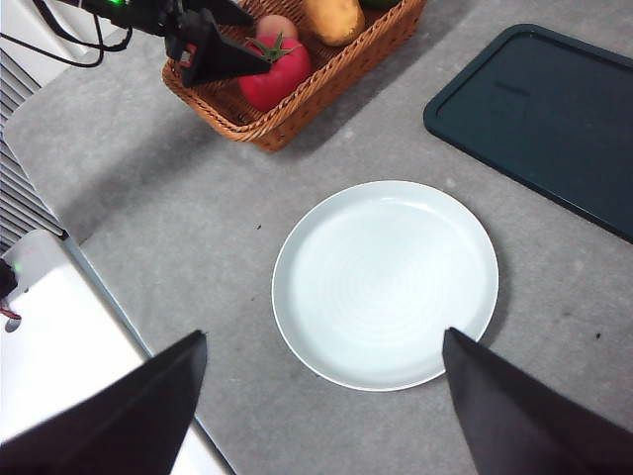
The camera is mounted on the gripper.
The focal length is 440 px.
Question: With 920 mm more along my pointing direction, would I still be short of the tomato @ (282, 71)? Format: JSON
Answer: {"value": false}

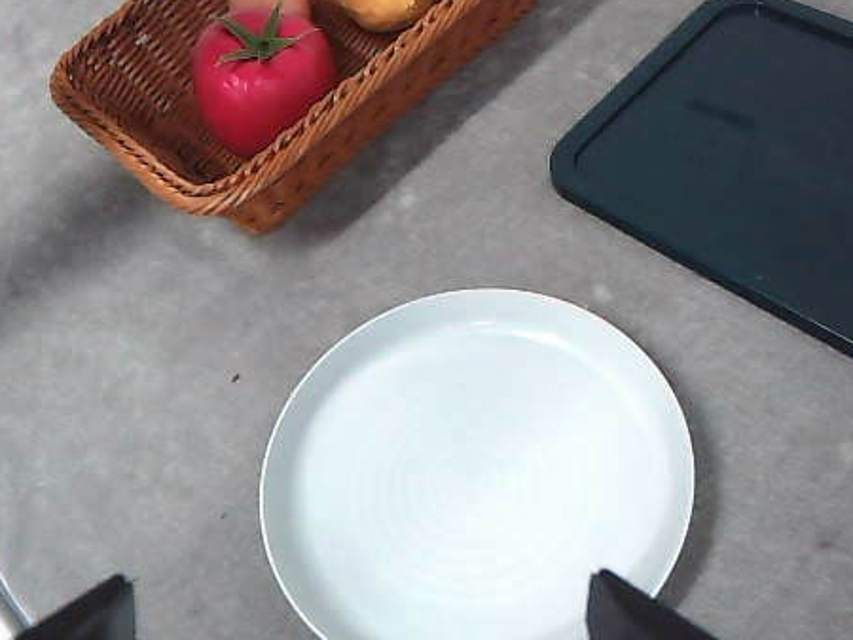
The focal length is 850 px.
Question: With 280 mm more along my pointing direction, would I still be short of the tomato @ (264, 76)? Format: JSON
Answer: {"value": true}

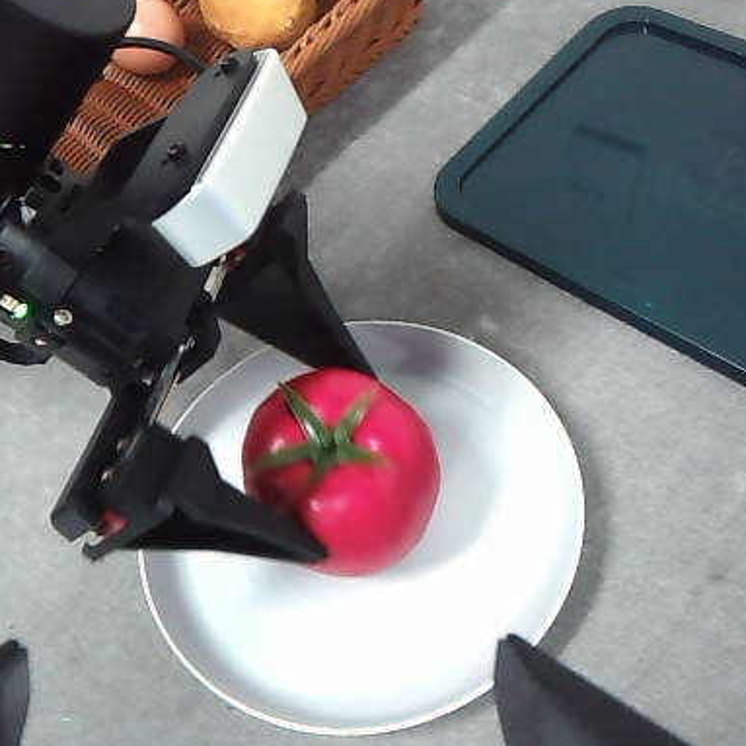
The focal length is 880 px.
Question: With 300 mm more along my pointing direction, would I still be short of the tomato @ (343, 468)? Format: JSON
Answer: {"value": false}

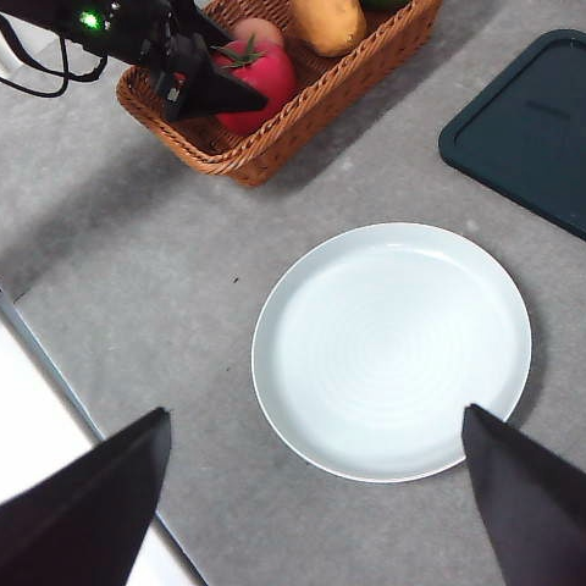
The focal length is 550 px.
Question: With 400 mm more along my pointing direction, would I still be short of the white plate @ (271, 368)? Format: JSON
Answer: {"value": false}

